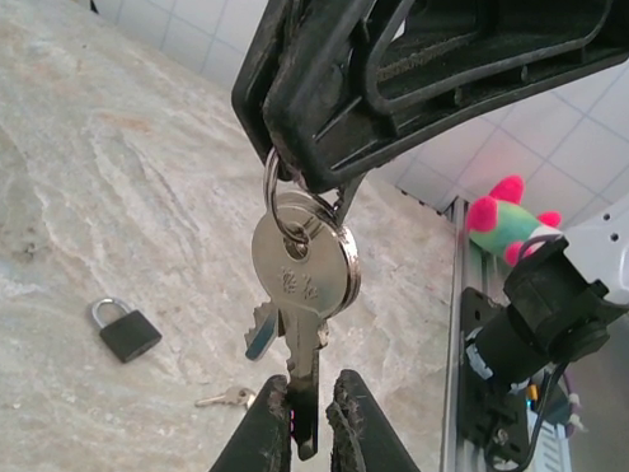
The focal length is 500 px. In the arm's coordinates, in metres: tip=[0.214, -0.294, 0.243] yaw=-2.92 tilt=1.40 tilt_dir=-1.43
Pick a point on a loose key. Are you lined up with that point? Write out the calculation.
Loose key: at (229, 398)
Going straight down, the gripper lands at: (313, 400)
Offset right in the image ≈ 0.044 m (measured in the arm's xy plane; from this camera angle, the point appears left of the landing spot)
Offset up in the image ≈ 0.147 m
Image right, in the arm's axes = (cos(yaw), sin(yaw)) = (cos(-2.92), sin(-2.92)) = (-0.976, -0.220)
Image up, in the arm's axes = (-sin(yaw), cos(yaw)) = (0.220, -0.976)
Move = offset right × image right + offset up × image up = 0.044 × (-0.976, -0.220) + 0.147 × (0.220, -0.976) = (-0.011, -0.153) m
Target = tip + move = (0.214, -0.294) + (-0.011, -0.153) = (0.203, -0.447) m
Distance to move = √((-0.011)² + (-0.153)²) = 0.153 m
Lined up (within 0.02 m)? 0.153 ≥ 0.02, so no
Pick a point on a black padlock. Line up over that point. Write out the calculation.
Black padlock: at (127, 328)
Going straight down, the gripper lands at: (313, 400)
Offset right in the image ≈ -0.038 m
Offset up in the image ≈ 0.174 m
Image right, in the arm's axes = (cos(yaw), sin(yaw)) = (cos(-2.92), sin(-2.92)) = (-0.976, -0.220)
Image up, in the arm's axes = (-sin(yaw), cos(yaw)) = (0.220, -0.976)
Move = offset right × image right + offset up × image up = -0.038 × (-0.976, -0.220) + 0.174 × (0.220, -0.976) = (0.075, -0.161) m
Target = tip + move = (0.214, -0.294) + (0.075, -0.161) = (0.289, -0.455) m
Distance to move = √(0.075² + (-0.161)²) = 0.178 m
Lined up already (within 0.02 m)? 0.178 ≥ 0.02, so no
